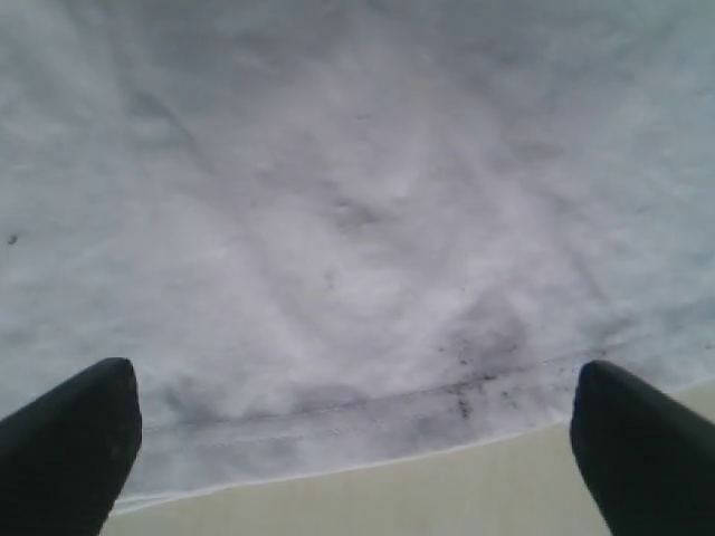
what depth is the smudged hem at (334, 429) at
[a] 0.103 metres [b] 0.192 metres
b
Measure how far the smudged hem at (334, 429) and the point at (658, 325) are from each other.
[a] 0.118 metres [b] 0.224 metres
a
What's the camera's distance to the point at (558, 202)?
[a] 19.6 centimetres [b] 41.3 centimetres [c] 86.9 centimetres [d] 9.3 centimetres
a
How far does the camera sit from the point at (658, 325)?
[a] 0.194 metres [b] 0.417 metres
a
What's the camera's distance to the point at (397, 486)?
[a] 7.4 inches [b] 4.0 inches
a
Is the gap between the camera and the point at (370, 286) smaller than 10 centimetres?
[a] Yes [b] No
b
